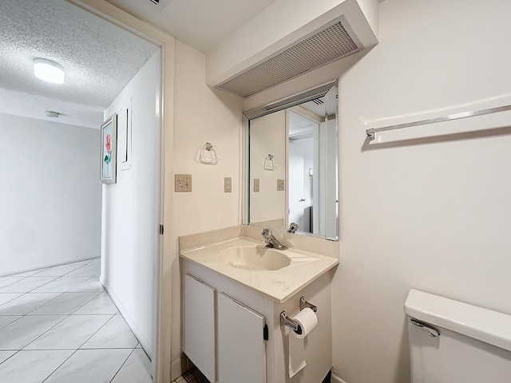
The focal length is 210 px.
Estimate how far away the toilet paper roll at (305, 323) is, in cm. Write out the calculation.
Edge pixels: (295, 335), (317, 317)
True size ≈ 11.7 cm
Size in the image = √((317 - 295)² + (335 - 317)²) = 28 px
Depth = focal length × true size / size in the image = 210 × 11.7 / 28 = 87.8 cm
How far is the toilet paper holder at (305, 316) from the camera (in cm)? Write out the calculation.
Edge pixels: (304, 297), (282, 325)
True size ≈ 15.1 cm
Size in the image = √((304 - 282)² + (325 - 297)²) = 36 px
Depth = focal length × true size / size in the image = 210 × 15.1 / 36 = 88.1 cm
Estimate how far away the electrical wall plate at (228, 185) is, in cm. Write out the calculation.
Edge pixels: (227, 177), (227, 192)
True size ≈ 12.6 cm
Size in the image = 192 - 177 = 15 px
Depth = focal length × true size / size in the image = 210 × 12.6 / 15 = 176.4 cm
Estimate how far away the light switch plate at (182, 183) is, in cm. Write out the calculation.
Edge pixels: (183, 174), (183, 192)
True size ≈ 12.3 cm
Size in the image = 192 - 174 = 18 px
Depth = focal length × true size / size in the image = 210 × 12.3 / 18 = 143.5 cm
